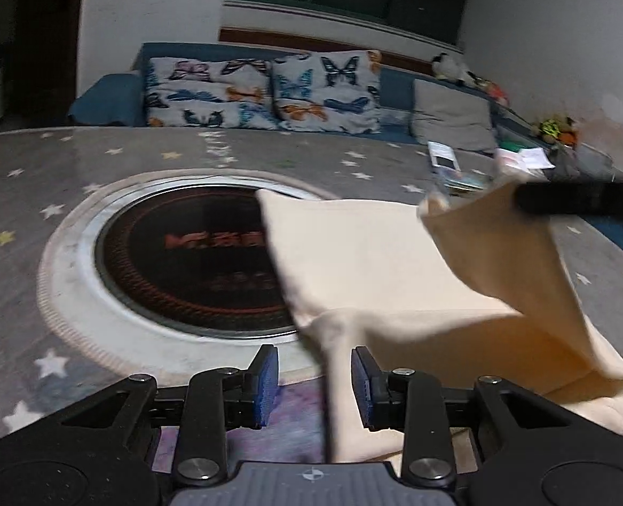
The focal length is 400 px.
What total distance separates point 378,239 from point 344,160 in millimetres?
234

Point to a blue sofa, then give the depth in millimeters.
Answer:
[110, 108], 1207 millimeters

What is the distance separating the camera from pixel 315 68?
6.277 ft

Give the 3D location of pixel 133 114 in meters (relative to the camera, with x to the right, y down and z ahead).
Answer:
(-0.698, -0.544, 1.378)

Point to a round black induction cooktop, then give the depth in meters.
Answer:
[184, 268], 0.295 meters

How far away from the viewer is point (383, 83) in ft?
7.01

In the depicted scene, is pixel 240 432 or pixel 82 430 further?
pixel 240 432

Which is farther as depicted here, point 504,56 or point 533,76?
point 504,56

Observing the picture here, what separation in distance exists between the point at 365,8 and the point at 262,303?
3.08m

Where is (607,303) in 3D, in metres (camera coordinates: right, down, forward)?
(0.329, 0.056, 0.350)

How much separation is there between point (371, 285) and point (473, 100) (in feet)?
8.01

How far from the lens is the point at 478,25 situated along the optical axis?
2688 mm

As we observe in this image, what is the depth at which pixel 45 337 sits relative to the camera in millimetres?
201

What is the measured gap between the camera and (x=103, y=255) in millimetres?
288

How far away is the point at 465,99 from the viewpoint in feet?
7.42

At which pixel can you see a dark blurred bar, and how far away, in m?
(622,198), 0.102 m

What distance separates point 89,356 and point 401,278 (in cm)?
23.8

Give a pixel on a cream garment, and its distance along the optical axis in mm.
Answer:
(398, 268), 330 mm

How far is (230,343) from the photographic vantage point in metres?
0.24

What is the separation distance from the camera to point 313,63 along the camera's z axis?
190.5 centimetres

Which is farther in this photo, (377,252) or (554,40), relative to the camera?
(554,40)
